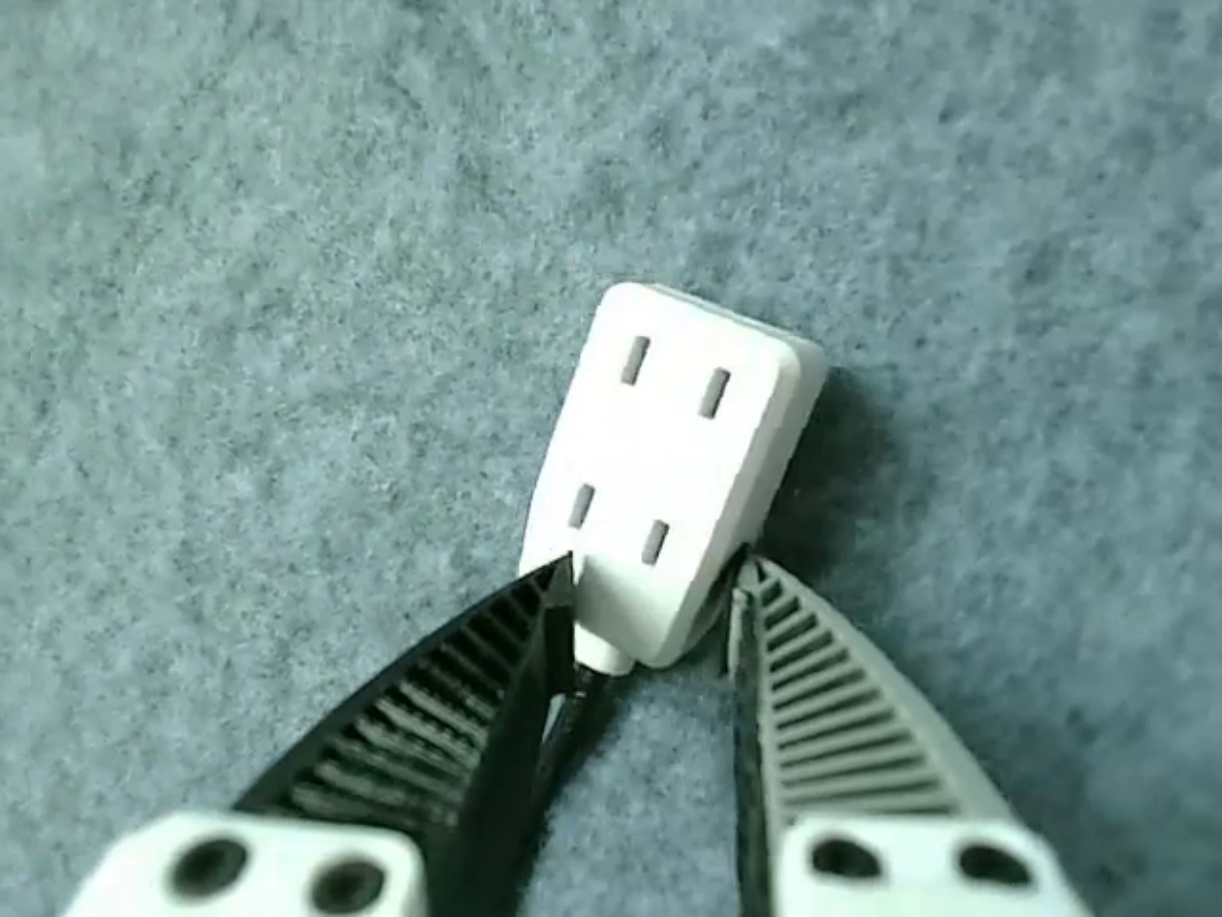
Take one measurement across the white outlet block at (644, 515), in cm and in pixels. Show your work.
True span ≈ 5.7 cm
Edge pixels: (588, 665), (723, 310)
Span in pixels = sqrt((723 - 588)^2 + (665 - 310)^2) = 380 px
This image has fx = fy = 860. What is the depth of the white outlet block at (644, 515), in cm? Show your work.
Distance from the camera = focal length * true span / span in pixels = 860 * 5.7 / 380 = 12.9 cm
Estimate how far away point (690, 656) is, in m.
0.137
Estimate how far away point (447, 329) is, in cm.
14.6
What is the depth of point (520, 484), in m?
0.143
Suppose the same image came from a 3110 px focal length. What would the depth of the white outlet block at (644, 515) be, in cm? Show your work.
Distance from the camera = focal length * true span / span in pixels = 3110 * 5.7 / 380 = 46.6 cm
